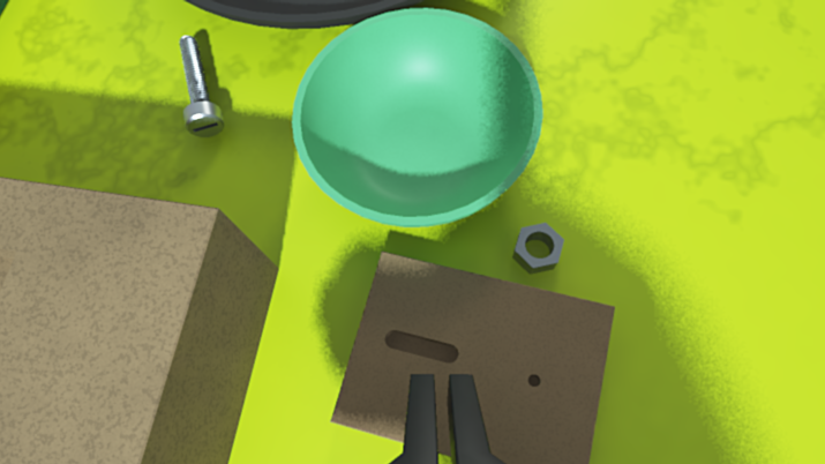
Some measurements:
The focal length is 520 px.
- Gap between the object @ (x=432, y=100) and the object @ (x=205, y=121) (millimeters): 41 mm
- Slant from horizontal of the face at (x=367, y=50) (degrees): 64 deg
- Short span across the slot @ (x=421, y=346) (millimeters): 7 mm
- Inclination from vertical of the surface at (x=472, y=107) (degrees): 61 deg
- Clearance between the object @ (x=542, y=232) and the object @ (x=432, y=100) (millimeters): 16 mm
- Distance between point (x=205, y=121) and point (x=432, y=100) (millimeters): 94 mm
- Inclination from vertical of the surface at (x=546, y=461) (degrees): 90 deg
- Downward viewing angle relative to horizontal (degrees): 68 deg
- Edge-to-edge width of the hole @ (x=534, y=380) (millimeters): 4 mm
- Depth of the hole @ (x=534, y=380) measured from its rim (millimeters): 4 mm
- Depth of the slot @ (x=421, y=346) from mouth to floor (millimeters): 5 mm
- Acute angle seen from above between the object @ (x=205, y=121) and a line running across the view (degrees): 74 deg
